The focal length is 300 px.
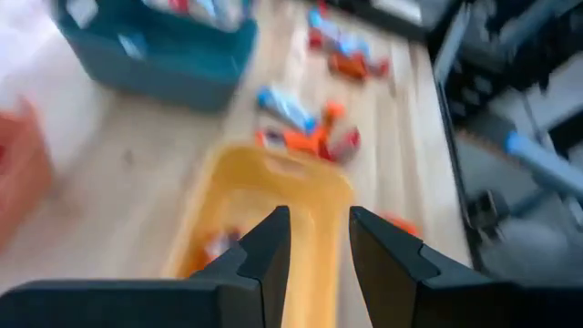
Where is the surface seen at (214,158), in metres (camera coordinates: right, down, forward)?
(-0.071, -0.008, 0.263)

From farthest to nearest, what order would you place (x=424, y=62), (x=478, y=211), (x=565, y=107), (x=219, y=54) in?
(x=565, y=107) > (x=424, y=62) > (x=219, y=54) > (x=478, y=211)

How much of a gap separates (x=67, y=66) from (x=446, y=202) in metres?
0.540

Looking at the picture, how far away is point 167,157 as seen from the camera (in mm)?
337

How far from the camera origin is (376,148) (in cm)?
44.8

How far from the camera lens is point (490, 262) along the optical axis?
39.5 cm

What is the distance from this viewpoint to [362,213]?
0.320 feet

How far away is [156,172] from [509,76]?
784 mm

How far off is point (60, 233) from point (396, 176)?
1.317 ft

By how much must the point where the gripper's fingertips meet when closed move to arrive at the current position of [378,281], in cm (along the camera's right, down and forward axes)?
(1.2, 1.2, -3.1)

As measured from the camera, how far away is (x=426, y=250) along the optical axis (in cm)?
7.1

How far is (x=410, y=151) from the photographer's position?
470mm

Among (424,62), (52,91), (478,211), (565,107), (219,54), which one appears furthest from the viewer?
(565,107)

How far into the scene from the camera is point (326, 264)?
11.48 inches

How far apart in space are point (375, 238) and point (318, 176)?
229 millimetres

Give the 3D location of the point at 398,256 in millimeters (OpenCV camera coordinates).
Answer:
(24, 21, 68)

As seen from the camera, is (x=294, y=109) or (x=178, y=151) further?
(x=294, y=109)

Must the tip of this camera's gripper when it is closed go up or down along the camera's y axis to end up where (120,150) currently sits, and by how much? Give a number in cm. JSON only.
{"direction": "up", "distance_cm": 3.7}

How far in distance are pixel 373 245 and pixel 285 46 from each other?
0.491 meters

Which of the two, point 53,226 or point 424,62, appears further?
point 424,62

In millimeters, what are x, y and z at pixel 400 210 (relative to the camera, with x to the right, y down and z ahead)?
(144, 60, 400)

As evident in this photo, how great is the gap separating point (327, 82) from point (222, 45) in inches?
6.98

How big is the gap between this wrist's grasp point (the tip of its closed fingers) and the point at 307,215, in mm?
239

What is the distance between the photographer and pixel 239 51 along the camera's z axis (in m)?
0.422

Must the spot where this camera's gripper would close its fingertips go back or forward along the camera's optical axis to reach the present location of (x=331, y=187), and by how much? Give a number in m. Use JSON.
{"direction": "forward", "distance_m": 0.201}

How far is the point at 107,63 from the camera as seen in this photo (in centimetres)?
31.5

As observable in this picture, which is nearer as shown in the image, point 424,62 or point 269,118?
point 269,118
